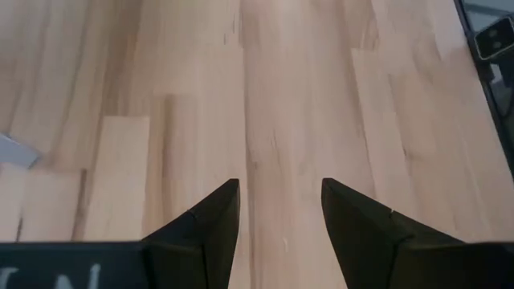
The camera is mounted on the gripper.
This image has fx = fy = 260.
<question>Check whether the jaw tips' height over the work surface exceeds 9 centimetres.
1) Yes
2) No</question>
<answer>1</answer>
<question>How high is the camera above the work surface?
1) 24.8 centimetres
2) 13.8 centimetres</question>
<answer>1</answer>
